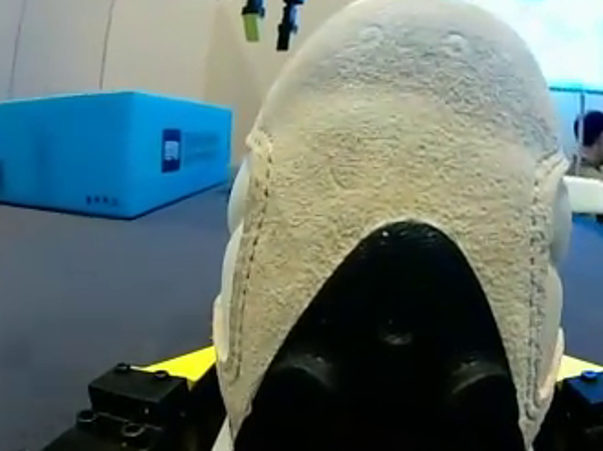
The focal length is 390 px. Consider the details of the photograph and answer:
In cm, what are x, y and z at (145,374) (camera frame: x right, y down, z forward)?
(-3.8, 3.5, 8.1)

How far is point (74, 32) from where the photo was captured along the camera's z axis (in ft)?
6.060

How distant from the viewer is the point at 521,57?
0.209 ft

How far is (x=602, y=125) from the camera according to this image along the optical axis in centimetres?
146.0

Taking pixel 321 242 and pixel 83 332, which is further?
pixel 83 332

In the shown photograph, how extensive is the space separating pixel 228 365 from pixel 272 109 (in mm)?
51

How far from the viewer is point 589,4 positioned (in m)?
1.183

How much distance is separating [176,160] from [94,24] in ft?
7.308

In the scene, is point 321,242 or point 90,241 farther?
point 90,241

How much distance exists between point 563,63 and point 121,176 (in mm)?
1816

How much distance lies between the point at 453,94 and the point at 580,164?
1998mm

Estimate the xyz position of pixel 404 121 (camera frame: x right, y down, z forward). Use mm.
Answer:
(18, -18, 65)

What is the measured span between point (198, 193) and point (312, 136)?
1.852ft

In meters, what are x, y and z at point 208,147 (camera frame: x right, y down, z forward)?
(-0.161, -0.128, 0.633)

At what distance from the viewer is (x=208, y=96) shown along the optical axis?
271.1cm

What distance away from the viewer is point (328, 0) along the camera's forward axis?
88.57 inches

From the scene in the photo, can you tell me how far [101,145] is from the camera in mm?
397

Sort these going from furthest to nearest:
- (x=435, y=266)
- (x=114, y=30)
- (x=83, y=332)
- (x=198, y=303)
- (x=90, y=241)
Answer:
(x=114, y=30) → (x=90, y=241) → (x=198, y=303) → (x=83, y=332) → (x=435, y=266)

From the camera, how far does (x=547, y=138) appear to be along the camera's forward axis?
0.063 meters

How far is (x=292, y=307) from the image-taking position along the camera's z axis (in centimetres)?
6.6

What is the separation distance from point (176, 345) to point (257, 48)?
2.707 meters

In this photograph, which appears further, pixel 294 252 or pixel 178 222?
pixel 178 222

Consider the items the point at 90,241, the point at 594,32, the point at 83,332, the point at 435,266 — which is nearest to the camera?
the point at 435,266
